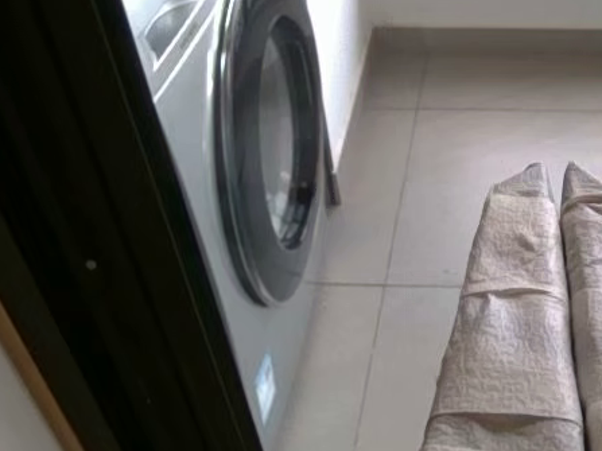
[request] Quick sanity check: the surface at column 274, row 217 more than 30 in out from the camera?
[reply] Yes.
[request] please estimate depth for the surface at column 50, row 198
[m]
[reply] It's about 0.667 m away.
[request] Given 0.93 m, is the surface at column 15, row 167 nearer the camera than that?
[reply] Yes.
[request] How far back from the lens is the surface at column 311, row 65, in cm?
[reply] Around 136.3 cm.
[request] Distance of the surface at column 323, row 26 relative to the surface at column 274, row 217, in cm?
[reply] Approximately 50.5 cm.
